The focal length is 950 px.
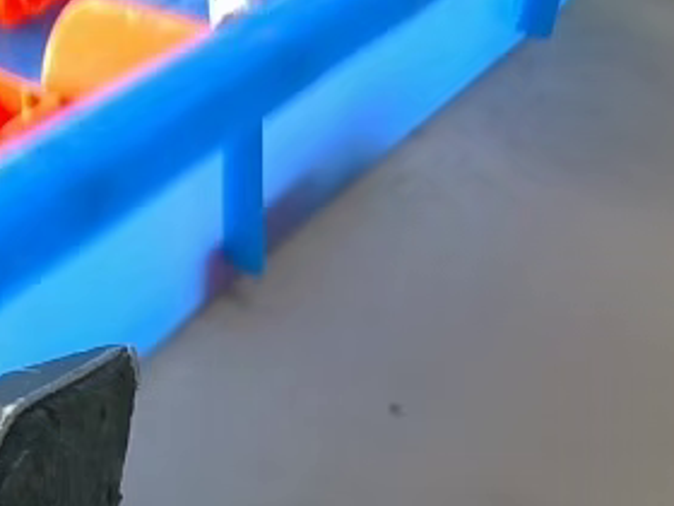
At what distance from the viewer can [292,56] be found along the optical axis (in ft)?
0.505

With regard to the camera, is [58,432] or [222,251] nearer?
[58,432]

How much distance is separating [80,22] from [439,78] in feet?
0.265

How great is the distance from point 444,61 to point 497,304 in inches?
2.85

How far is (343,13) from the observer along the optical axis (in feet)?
0.531

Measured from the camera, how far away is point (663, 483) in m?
0.147

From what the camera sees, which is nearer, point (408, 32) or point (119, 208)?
point (119, 208)

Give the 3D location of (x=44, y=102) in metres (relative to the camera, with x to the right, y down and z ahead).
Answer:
(-0.054, -0.028, 0.183)

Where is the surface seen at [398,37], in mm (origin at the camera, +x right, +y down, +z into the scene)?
(13, -45, 202)

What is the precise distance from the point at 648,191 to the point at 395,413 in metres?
0.088

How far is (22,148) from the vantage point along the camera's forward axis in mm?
117

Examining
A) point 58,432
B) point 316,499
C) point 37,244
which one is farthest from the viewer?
point 316,499

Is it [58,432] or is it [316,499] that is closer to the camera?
[58,432]

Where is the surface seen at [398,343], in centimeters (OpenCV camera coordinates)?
(1.1, 1.6, 16.6)

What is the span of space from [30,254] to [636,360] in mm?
105

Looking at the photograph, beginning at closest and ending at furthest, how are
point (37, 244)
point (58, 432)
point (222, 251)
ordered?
1. point (58, 432)
2. point (37, 244)
3. point (222, 251)

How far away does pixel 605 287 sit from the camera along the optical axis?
0.181 metres

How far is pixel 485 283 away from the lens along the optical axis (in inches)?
7.06

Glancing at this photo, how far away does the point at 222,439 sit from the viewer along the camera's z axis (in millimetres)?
147

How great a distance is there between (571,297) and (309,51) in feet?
0.219

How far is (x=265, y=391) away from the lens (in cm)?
15.5

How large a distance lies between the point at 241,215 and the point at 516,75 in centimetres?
9.9

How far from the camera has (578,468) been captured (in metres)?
0.148
